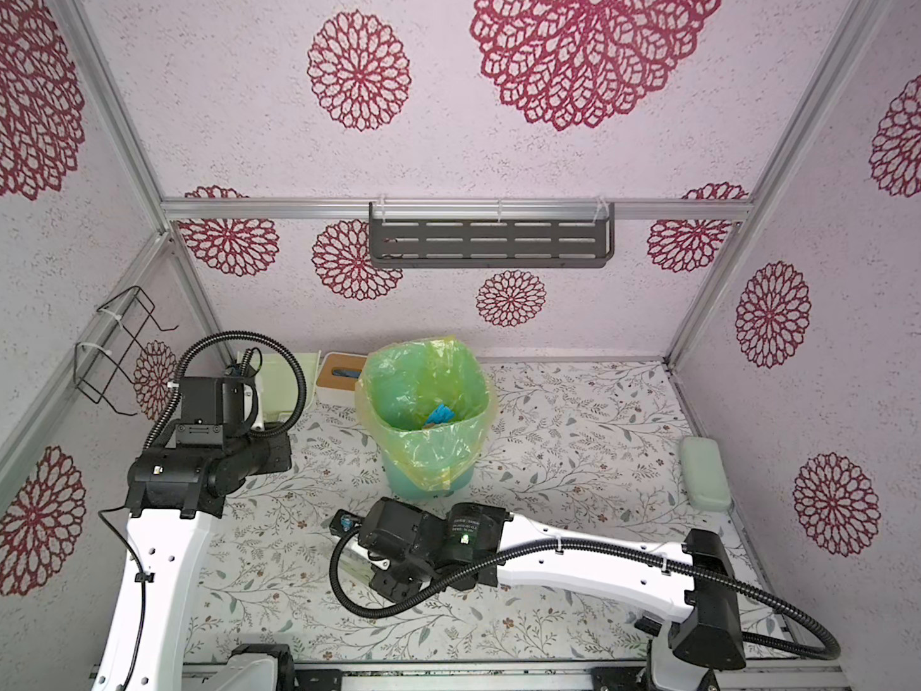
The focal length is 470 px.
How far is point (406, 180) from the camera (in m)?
0.913
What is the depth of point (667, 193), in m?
0.947
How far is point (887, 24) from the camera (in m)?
0.703
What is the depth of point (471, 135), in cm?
85.4
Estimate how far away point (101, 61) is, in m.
0.752
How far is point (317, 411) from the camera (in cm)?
112.9
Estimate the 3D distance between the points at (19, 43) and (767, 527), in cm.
147.8
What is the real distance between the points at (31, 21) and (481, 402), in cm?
85.7
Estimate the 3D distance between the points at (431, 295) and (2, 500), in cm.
85.7
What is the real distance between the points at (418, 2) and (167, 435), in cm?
72.0
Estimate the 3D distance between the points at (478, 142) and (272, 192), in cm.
41.0
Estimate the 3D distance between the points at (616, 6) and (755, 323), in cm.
64.7
